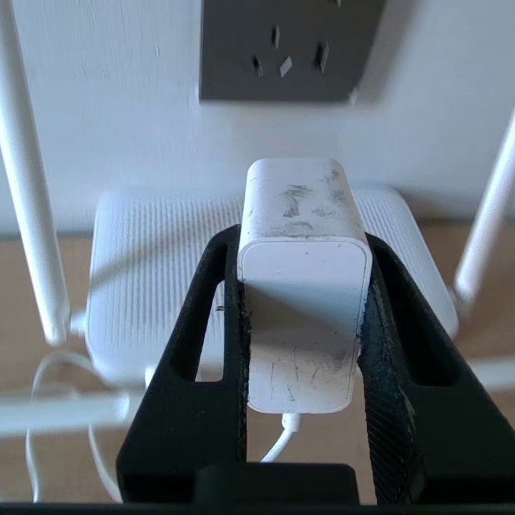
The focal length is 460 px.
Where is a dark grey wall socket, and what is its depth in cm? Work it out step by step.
Pixel: (285, 49)
Edge pixels: (200, 52), (372, 52)
Size in pixels = 372 − 200 = 172 px
Actual size ≈ 9.2 cm
Distance from the camera = focal length × actual size / size in pixels = 460 × 9.2 / 172 = 24.6 cm
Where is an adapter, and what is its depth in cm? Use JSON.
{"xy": [301, 285], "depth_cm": 10.5}
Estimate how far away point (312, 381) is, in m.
0.121
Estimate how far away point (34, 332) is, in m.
0.271
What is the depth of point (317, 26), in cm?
23.3
